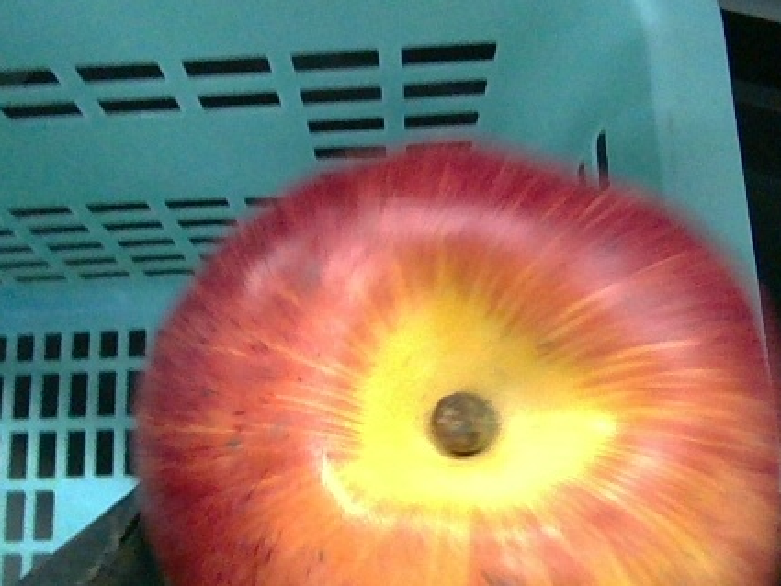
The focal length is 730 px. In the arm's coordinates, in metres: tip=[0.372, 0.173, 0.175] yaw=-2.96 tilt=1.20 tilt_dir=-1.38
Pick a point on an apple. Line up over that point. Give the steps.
Apple: at (458, 450)
Going straight down, the gripper lands at: (451, 511)
Offset right in the picture ≈ -0.001 m
Offset up in the picture ≈ -0.008 m (as if seen from straight overhead; perspective puts the point's pixel above the landing spot)
Picture right, in the arm's axes = (cos(yaw), sin(yaw)) = (cos(-2.96), sin(-2.96)) = (-0.984, -0.181)
Picture up, in the arm's axes = (-sin(yaw), cos(yaw)) = (0.181, -0.984)
Move = offset right × picture right + offset up × picture up = -0.001 × (-0.984, -0.181) + (-0.008) × (0.181, -0.984) = (0.000, 0.008) m
Target = tip + move = (0.372, 0.173) + (0.000, 0.008) = (0.372, 0.181) m
Distance to move = √(0.000² + 0.008²) = 0.008 m
Lined up before the move (within 0.02 m)? 0.008 < 0.02, so yes
